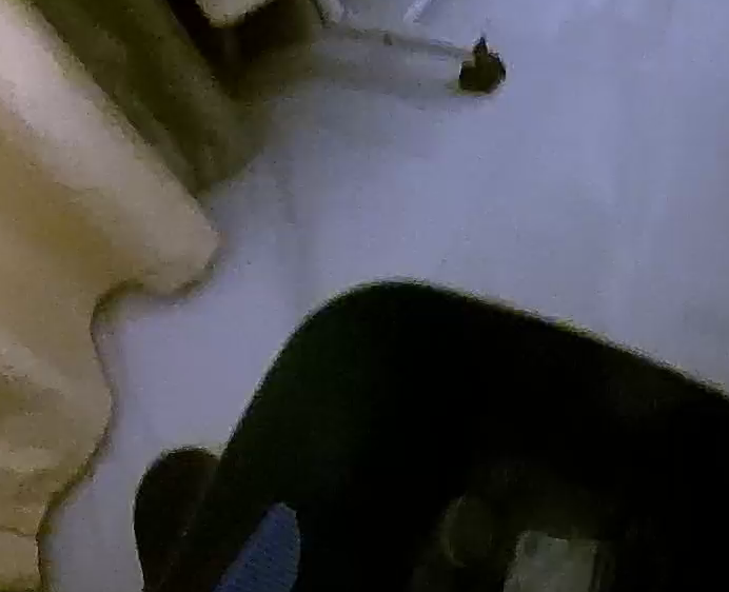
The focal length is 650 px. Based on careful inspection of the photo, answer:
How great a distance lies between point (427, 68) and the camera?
714 millimetres

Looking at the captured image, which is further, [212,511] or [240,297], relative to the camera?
[240,297]

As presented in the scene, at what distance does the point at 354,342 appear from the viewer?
0.938ft

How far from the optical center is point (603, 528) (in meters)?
0.411

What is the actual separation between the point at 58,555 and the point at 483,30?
0.768m

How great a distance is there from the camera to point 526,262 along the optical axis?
1.841ft

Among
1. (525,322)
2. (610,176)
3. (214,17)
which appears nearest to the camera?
(525,322)

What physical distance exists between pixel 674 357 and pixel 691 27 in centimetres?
40.5

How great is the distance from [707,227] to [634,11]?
0.312 m

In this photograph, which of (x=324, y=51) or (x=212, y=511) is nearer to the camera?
(x=212, y=511)

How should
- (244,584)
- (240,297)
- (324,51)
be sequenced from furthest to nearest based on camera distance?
(324,51)
(240,297)
(244,584)

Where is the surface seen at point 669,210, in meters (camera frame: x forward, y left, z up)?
(0.533, -0.271, 0.080)

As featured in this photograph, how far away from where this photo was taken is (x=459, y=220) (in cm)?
60.6

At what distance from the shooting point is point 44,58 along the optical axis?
1.499 ft

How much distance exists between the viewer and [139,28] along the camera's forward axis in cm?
53.6

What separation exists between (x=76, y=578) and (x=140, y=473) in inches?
5.79

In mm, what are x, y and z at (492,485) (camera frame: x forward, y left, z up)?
(453, -90, -138)

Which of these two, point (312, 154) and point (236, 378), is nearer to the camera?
point (236, 378)

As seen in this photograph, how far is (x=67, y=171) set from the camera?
20.45 inches

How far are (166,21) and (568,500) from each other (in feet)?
1.748

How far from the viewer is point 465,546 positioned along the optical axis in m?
0.442

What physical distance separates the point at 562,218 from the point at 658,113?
0.525 feet

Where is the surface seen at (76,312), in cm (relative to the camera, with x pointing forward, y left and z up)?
(65.7, 31.8, -1.5)
